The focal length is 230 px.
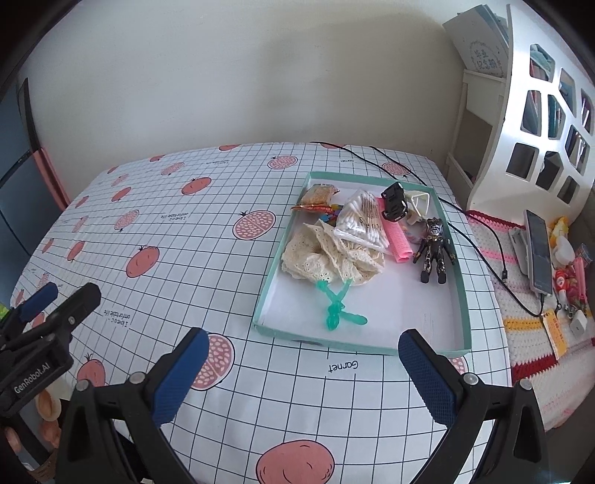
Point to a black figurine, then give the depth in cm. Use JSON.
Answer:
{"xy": [433, 249], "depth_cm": 24.6}

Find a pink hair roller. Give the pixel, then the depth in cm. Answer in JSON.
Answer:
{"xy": [397, 242], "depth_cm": 26.8}

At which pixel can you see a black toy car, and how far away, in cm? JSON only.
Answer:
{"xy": [393, 201], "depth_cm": 27.8}

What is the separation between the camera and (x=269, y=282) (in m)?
0.26

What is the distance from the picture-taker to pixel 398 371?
191mm

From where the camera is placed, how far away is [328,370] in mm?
202

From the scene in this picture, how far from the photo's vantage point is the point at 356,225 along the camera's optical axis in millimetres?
250

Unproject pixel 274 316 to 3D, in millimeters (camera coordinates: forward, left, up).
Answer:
(243, 28, -64)

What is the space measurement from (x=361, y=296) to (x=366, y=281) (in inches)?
0.71

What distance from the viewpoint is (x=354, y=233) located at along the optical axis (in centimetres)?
25.3

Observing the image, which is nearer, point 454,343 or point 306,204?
point 454,343

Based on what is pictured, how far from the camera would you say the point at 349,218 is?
0.817 ft

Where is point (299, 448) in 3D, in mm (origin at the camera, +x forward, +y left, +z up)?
(154, 0, -173)

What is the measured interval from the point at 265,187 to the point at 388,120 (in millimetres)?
402

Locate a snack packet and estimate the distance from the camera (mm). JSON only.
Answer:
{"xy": [316, 197], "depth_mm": 299}

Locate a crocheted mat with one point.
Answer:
(528, 334)

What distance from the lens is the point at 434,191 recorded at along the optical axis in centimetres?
31.8

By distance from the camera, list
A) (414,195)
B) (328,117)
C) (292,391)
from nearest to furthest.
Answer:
(292,391), (414,195), (328,117)

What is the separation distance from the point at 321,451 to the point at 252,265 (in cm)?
23.0

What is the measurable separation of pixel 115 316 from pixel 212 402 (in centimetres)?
19.3

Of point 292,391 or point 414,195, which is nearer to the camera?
point 292,391

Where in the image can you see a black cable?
(475, 247)

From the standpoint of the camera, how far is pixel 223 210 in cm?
37.1
